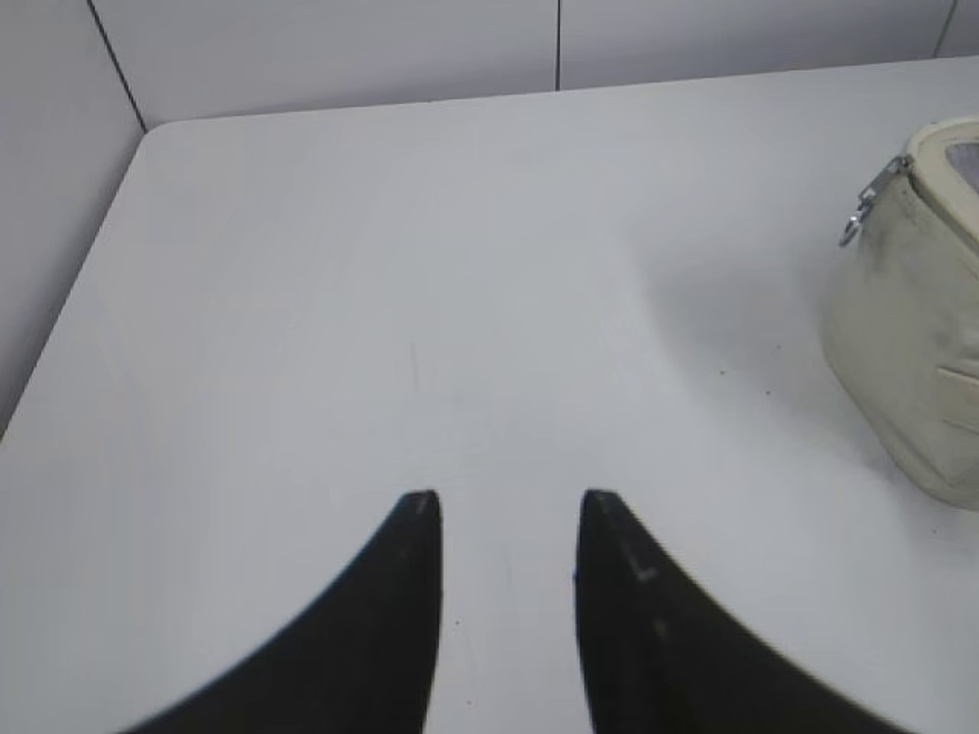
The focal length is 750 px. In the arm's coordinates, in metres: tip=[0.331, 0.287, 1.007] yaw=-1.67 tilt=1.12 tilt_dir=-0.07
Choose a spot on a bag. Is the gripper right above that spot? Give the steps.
Bag: pixel (918, 338)
Spot straight below the gripper: below the image
Offset right in the image ~ 0.193 m
Offset up in the image ~ 0.192 m
Image right, in the arm's axes = (cos(yaw), sin(yaw)) = (cos(-1.67), sin(-1.67)) = (-0.099, -0.995)
Image up, in the arm's axes = (-sin(yaw), cos(yaw)) = (0.995, -0.099)
Move = offset right * image right + offset up * image up = 0.193 * (-0.099, -0.995) + 0.192 * (0.995, -0.099) = (0.172, -0.211) m
Goal = tip + move = (0.331, 0.287) + (0.172, -0.211) = (0.503, 0.076) m
Distance to move = sqrt(0.172**2 + (-0.211)**2) = 0.272 m
Lined up (within 0.02 m)? 0.272 >= 0.02, so no
